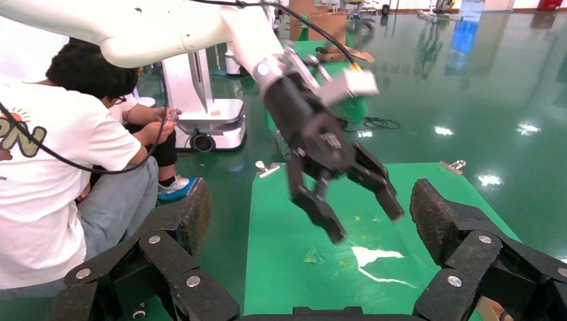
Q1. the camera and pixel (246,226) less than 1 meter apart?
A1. No.

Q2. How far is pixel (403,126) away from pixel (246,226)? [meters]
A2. 1.66

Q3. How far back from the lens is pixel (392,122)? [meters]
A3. 2.73

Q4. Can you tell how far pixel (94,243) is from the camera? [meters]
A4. 0.91

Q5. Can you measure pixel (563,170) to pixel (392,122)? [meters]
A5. 1.22

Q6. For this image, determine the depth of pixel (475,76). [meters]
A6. 3.63

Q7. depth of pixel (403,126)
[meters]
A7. 2.68

